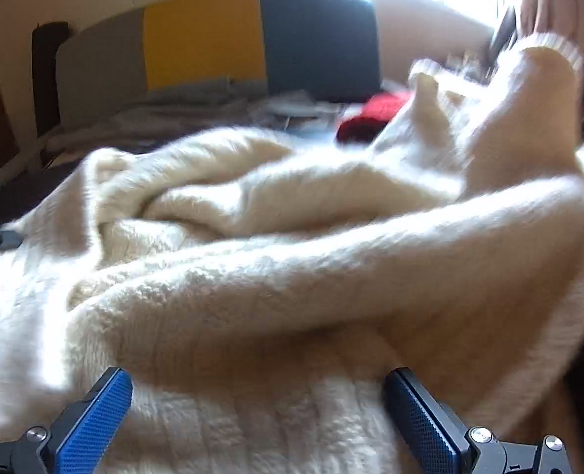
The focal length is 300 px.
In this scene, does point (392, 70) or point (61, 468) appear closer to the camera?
point (61, 468)

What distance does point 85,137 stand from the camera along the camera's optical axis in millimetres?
700

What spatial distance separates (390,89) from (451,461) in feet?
3.388

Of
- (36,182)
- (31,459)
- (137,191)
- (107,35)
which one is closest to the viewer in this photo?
(31,459)

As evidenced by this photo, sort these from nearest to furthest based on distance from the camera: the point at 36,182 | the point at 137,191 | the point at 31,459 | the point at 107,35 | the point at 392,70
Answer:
the point at 31,459, the point at 137,191, the point at 36,182, the point at 107,35, the point at 392,70

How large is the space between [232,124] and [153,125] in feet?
0.705

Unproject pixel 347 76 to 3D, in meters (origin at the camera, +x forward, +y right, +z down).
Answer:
(0.852, 0.185, -0.513)

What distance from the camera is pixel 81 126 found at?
0.811 meters

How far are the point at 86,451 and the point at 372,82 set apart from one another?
104.6 cm

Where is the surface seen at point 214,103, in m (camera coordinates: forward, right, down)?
(0.769, -0.205, -0.381)

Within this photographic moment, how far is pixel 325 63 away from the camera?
829 millimetres

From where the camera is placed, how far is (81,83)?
29.64 inches

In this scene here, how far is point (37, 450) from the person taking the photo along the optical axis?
40mm

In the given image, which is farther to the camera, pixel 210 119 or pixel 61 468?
pixel 210 119

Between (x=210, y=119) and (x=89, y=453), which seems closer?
(x=89, y=453)

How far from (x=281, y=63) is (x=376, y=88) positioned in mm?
311

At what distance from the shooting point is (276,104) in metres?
0.758

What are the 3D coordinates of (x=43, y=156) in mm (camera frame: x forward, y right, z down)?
(710, -791, -299)

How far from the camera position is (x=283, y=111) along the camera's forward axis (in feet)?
2.370

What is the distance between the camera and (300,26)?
77.4 cm

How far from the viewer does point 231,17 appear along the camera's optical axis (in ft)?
2.434

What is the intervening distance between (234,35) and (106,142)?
1.636ft

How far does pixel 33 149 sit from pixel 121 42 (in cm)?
45.5
